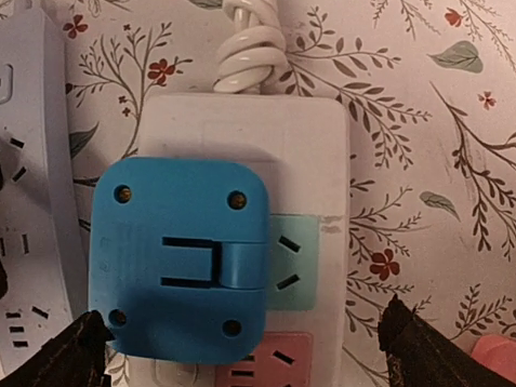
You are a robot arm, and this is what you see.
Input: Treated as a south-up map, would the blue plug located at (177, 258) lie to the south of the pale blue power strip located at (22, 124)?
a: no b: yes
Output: a
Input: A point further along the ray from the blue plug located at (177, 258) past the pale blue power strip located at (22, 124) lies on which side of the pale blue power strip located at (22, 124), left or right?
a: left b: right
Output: a
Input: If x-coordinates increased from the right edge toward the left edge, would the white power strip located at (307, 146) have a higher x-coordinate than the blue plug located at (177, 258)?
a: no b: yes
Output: a
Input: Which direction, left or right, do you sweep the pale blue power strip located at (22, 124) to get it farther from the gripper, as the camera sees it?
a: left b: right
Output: a
